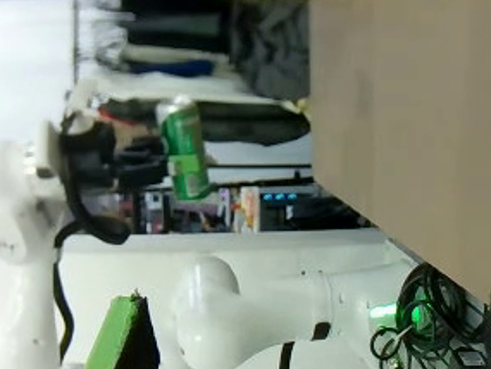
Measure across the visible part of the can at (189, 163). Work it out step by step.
Physical size ≈ 13.2 cm
Opposite edges: (174, 99), (198, 198)
Size in the image = √((198 − 174)² + (198 − 99)²) = 102 px
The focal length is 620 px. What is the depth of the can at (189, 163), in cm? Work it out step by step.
Depth = focal length × physical size ÷ size in the image = 620 × 13.2 ÷ 102 = 80.2 cm
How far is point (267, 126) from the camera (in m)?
2.06
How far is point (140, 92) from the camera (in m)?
2.04
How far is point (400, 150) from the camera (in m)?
0.71
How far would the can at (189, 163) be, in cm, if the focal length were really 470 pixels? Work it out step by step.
Depth = focal length × physical size ÷ size in the image = 470 × 13.2 ÷ 102 = 60.8 cm
